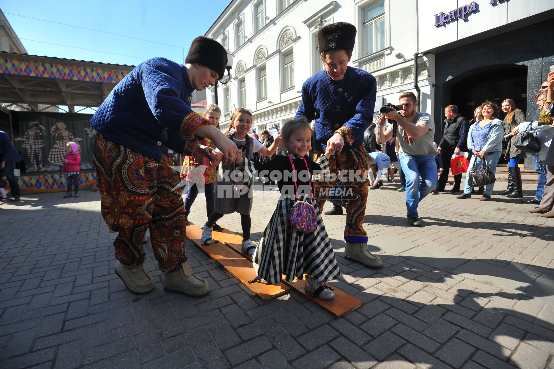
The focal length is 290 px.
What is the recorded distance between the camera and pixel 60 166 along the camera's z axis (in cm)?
1084

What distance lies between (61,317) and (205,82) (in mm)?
1977

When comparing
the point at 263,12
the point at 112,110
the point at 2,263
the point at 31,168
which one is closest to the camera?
the point at 112,110

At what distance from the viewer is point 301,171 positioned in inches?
89.0

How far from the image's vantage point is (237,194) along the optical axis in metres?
3.19

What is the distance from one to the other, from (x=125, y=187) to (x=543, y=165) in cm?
661

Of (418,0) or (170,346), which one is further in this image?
(418,0)

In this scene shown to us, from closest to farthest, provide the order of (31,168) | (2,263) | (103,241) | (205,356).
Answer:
(205,356)
(2,263)
(103,241)
(31,168)

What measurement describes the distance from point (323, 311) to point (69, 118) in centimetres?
1252

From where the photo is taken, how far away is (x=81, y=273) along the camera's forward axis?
2.79 metres

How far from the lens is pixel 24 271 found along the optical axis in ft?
9.41

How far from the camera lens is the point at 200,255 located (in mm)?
3271

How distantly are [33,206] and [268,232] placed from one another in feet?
25.1

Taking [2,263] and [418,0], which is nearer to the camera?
[2,263]

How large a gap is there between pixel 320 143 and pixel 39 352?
2.57 m

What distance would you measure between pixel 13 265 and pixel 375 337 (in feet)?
12.1

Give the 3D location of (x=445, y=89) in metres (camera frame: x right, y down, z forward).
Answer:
(6.21, -3.49, 10.52)

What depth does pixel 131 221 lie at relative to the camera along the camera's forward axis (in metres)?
2.10

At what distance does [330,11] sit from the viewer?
47.5 feet

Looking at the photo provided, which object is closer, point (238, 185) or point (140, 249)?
point (140, 249)

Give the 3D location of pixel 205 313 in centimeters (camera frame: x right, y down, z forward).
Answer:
(-51, 91, 202)

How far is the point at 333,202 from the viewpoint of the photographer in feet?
15.2

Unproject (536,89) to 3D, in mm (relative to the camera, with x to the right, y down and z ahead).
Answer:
(7483, -2748, 8227)
